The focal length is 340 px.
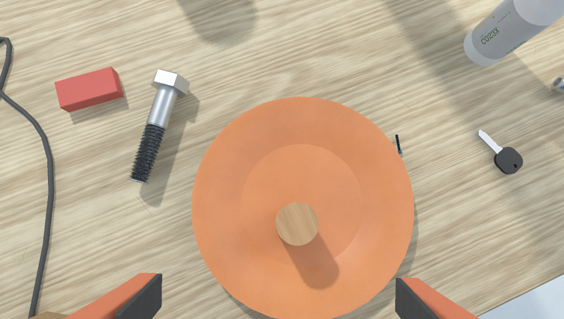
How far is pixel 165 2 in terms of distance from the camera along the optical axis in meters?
0.365

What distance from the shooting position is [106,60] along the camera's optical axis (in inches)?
13.78

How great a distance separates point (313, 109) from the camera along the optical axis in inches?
13.15

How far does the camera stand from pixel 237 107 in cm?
34.7

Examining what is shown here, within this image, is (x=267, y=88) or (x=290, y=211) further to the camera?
(x=267, y=88)

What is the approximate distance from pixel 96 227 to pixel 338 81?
27.5 cm

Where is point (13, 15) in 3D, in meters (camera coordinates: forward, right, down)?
(0.354, -0.277, -0.148)

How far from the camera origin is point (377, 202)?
12.86 inches

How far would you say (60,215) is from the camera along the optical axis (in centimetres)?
32.0

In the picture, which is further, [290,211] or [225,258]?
[225,258]

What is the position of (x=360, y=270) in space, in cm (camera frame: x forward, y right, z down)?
(31.2, 7.1, 10.1)

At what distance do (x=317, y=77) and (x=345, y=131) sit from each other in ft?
0.221

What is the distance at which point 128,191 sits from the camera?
327 mm

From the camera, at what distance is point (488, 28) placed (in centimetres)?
33.0

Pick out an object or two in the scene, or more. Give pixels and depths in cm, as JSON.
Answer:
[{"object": "cylinder", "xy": [296, 223], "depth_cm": 27.4}, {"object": "bolt", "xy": [157, 121], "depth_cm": 31.6}, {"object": "key", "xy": [503, 155], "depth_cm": 34.6}, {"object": "plate", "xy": [318, 175], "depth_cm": 33.4}, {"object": "block", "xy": [88, 89], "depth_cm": 32.8}, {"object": "bottle", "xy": [510, 28], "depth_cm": 30.9}]

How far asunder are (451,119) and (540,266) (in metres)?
0.164

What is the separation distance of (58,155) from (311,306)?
0.276m

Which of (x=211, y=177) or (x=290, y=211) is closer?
(x=290, y=211)
